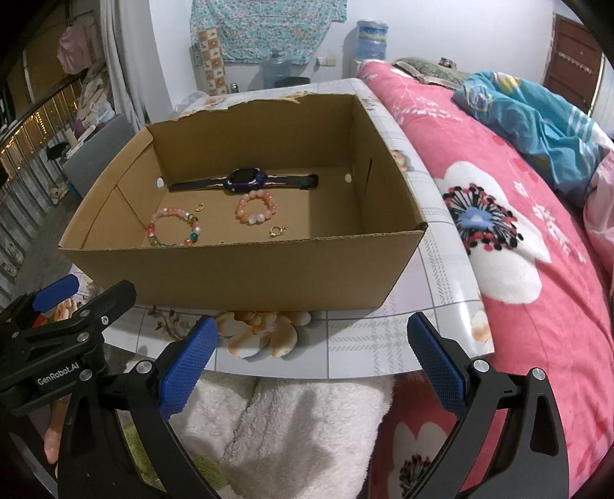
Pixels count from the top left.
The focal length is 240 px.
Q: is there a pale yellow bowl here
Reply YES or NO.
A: NO
Q: Does the photo show an open cardboard box? Reply YES or NO.
A: YES
Q: closer one? the point at x=403, y=309 / the dark watch near x=247, y=179
A: the point at x=403, y=309
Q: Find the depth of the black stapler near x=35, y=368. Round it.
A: can't see any black stapler
